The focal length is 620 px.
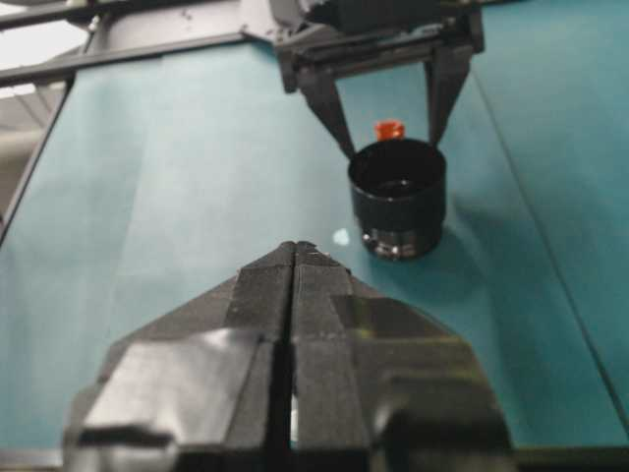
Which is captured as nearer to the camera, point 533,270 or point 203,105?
point 533,270

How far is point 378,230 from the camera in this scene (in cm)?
45.1

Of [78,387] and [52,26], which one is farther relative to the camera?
[52,26]

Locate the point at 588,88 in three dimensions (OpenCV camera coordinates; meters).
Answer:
(0.259, -0.176, 0.605)

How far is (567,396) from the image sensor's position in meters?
0.376

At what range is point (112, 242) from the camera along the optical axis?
1.763 feet

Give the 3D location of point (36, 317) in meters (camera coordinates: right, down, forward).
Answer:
(-0.231, 0.042, 0.486)

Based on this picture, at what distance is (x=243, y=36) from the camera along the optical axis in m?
0.780

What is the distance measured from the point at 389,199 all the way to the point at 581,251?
155 millimetres

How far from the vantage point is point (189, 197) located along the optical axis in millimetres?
567

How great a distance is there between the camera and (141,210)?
1.847 ft

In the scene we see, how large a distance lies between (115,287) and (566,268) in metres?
0.350

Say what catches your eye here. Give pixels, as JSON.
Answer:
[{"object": "holder", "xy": [398, 197]}]

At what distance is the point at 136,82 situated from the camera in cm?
74.1

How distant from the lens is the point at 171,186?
1.913ft

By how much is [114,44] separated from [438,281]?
2.022 ft

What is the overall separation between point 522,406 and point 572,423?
0.098 feet

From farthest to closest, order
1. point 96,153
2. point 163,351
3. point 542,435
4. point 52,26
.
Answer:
point 52,26, point 96,153, point 542,435, point 163,351
